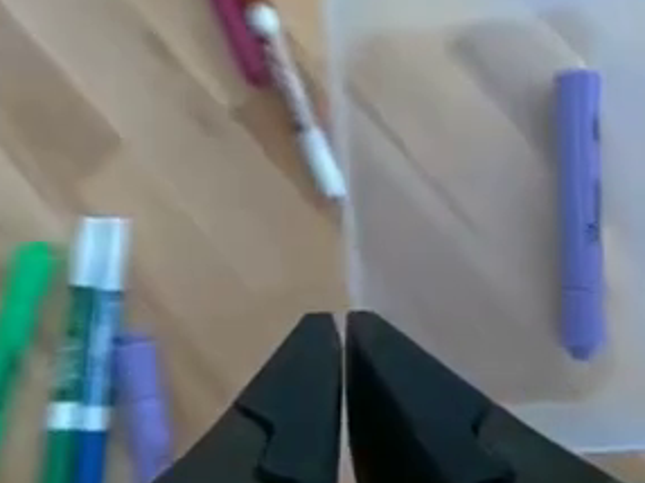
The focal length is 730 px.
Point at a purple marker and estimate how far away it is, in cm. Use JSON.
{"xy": [576, 82], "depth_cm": 30.5}
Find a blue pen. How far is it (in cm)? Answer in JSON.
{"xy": [91, 450], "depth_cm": 30.0}
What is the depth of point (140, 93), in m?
0.326
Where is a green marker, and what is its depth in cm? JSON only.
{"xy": [30, 271], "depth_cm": 30.5}
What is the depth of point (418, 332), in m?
0.311
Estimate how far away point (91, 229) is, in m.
0.313
